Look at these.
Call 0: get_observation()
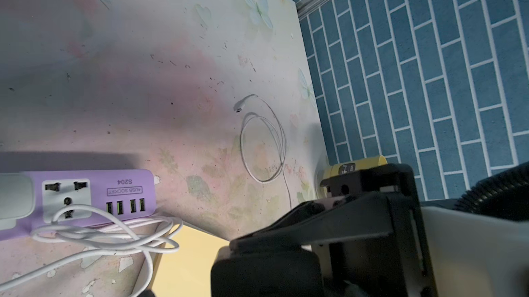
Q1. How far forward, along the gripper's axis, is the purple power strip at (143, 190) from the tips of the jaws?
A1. 14.6 centimeters

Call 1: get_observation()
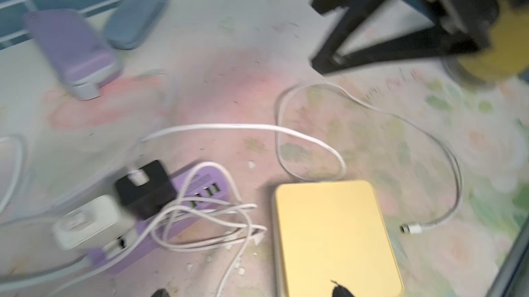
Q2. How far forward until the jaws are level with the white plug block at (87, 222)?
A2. 8.2 centimeters

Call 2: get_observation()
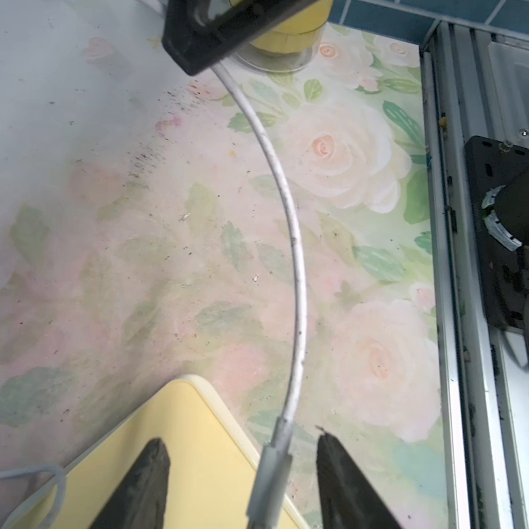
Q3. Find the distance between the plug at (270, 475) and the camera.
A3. 9.1 centimeters

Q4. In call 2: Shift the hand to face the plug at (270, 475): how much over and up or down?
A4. right 0.8 centimeters / down 0.4 centimeters

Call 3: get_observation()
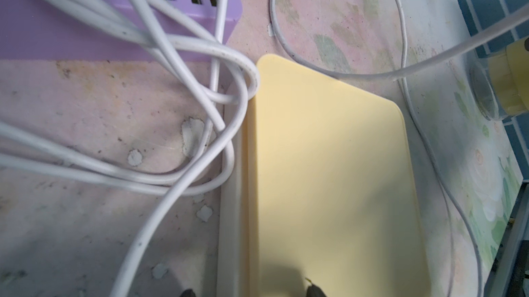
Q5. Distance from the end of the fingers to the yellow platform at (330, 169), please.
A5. 6.9 centimeters

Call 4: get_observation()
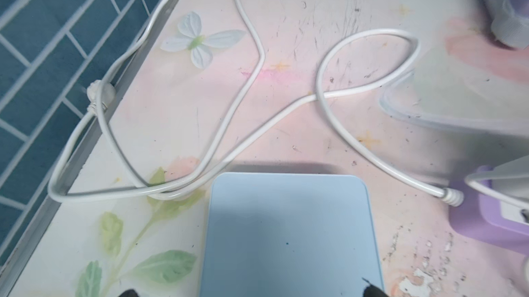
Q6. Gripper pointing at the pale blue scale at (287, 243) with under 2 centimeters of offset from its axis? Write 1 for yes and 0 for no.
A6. 0

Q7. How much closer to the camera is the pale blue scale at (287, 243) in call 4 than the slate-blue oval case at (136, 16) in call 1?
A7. 20.9 centimeters

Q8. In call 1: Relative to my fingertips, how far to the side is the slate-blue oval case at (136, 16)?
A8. left 18.8 centimeters

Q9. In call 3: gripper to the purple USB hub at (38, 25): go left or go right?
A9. left

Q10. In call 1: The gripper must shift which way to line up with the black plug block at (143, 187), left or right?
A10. left

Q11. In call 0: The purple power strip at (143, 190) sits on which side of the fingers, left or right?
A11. left

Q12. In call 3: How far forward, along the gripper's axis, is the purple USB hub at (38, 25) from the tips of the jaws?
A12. 2.6 centimeters

